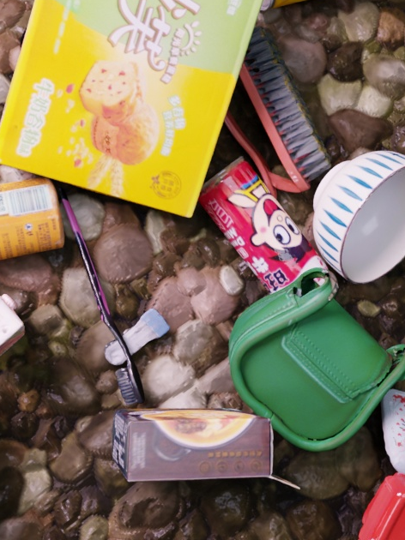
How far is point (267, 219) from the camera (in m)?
0.64
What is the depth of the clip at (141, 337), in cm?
64.4
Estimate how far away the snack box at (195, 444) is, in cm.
60.1
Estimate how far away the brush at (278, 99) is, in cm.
68.3
